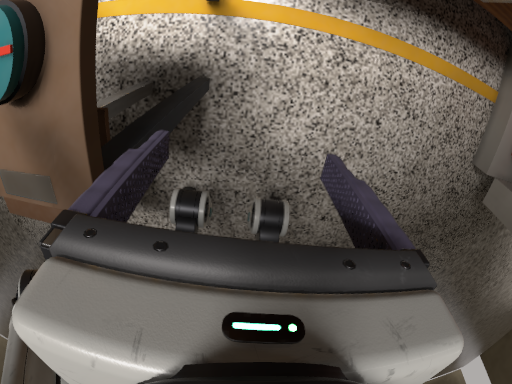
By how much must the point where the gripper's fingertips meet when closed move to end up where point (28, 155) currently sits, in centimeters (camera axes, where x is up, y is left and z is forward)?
(1.3, 26.2, 1.3)

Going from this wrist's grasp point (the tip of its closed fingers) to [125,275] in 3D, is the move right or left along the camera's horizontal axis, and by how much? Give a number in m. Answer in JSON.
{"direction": "left", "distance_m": 0.027}

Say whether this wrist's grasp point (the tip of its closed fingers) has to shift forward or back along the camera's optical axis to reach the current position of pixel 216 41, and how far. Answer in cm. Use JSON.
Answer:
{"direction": "forward", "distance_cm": 65.1}

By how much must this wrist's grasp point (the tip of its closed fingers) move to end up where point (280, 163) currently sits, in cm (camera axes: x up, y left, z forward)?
(9.7, -11.6, 93.6)

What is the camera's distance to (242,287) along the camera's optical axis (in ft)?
0.212

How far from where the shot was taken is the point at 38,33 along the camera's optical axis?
0.472 feet

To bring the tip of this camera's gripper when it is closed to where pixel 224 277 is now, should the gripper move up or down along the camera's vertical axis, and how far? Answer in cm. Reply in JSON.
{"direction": "down", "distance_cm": 5.3}

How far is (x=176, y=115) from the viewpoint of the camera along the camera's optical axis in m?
0.545

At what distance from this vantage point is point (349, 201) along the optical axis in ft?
0.515

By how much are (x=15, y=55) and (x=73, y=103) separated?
7.9 centimetres

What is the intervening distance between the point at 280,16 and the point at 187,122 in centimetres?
57.1

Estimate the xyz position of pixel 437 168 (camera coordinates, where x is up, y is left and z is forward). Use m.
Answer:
(0.127, -0.979, 1.150)

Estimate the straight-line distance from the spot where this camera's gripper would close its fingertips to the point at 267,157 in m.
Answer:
0.929

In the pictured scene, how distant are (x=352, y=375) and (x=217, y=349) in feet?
0.101

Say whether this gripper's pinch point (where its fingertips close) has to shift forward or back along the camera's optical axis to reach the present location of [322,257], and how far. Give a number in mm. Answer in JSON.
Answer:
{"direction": "back", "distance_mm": 128}

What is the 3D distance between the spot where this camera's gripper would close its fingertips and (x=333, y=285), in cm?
15.2

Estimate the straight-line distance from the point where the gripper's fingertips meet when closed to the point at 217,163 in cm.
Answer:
95.2

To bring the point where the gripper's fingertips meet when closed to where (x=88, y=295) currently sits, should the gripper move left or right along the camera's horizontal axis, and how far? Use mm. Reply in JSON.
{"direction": "left", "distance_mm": 33}

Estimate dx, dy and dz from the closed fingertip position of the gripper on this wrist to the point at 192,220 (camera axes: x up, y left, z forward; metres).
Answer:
(-0.116, 0.186, 0.556)

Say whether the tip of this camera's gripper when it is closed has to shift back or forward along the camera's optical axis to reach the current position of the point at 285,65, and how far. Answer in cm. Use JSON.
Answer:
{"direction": "forward", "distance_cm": 70.6}
